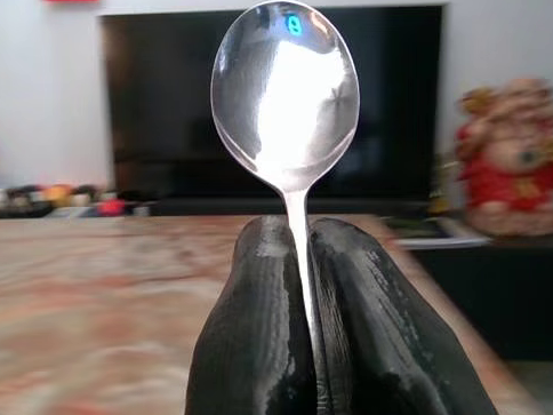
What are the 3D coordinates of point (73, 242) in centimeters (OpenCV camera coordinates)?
(-36.4, 6.4, 81.2)

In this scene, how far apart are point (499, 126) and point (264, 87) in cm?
136.6

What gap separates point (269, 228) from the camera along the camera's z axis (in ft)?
0.30

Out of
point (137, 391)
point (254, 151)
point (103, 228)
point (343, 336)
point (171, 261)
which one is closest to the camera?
point (343, 336)

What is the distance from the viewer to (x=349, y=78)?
0.12 meters

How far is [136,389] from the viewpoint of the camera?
36.3 centimetres

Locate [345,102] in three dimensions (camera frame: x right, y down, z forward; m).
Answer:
(0.018, -0.028, 0.122)

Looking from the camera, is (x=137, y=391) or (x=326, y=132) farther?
(x=137, y=391)

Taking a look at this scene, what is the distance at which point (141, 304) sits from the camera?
1.682 ft

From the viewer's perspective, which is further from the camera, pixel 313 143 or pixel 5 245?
pixel 5 245

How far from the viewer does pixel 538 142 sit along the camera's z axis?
51.00 inches

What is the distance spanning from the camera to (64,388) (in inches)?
14.29

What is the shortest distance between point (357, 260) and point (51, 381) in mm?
382

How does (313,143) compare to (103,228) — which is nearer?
(313,143)

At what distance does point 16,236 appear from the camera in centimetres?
85.2

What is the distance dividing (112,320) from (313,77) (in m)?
0.43

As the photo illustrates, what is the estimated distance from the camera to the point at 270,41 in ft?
0.40

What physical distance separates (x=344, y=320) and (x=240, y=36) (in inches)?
3.35

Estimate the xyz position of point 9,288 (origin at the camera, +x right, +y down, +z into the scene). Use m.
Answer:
(-0.339, 0.103, 0.570)

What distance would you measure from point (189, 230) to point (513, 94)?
101.3cm

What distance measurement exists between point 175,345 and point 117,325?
3.20 inches

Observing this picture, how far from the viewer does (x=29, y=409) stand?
1.104ft

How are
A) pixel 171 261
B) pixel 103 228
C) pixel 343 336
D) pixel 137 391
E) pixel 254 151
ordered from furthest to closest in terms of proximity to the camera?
pixel 103 228 > pixel 171 261 > pixel 137 391 > pixel 254 151 > pixel 343 336
